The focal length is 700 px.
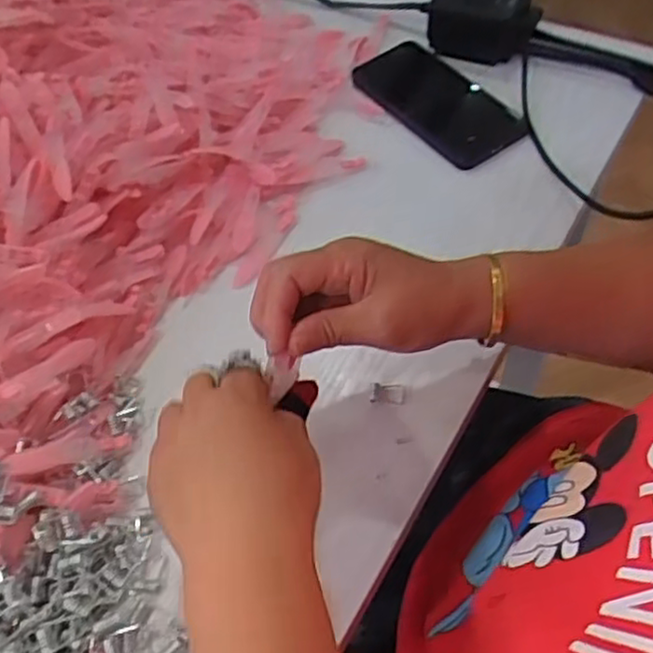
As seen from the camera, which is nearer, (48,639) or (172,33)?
(48,639)

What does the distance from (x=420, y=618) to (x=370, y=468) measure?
0.114m

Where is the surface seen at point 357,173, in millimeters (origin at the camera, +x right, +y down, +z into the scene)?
(27, -131, 593)

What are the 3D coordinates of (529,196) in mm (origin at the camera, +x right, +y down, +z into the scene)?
(167, -107, 573)

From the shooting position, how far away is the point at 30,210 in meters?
0.470

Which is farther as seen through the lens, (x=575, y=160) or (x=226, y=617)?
(x=575, y=160)

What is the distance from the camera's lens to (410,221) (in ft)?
1.879

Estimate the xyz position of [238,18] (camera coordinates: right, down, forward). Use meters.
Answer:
(-0.092, -0.323, 0.730)

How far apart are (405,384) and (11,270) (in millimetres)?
263

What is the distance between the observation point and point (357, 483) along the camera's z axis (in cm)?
42.7

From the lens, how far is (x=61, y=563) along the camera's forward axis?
391 mm

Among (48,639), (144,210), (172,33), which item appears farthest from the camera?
(172,33)

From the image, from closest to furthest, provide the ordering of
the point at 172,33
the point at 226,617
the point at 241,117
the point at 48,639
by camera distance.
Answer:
the point at 226,617
the point at 48,639
the point at 241,117
the point at 172,33

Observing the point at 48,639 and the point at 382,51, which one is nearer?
the point at 48,639

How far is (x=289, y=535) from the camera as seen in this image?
30.0cm

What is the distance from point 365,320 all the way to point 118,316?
0.646ft

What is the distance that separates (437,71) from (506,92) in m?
0.076

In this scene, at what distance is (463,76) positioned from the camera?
673 millimetres

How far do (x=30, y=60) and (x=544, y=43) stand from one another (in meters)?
0.470

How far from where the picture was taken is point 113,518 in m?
0.422

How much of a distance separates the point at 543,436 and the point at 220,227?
0.297 meters

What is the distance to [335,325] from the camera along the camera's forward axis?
1.205 feet

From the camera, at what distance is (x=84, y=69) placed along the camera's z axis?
600 mm
